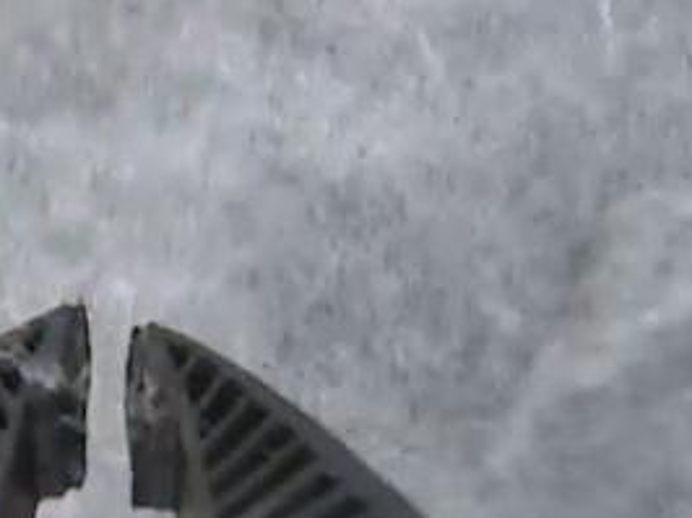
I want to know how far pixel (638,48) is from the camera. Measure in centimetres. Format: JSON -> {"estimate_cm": 20.0}
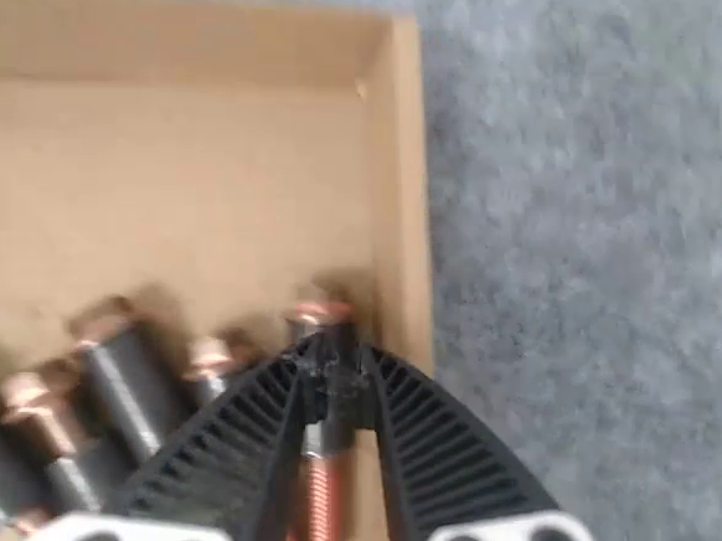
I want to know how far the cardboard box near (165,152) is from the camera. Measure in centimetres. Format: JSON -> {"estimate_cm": 16.8}
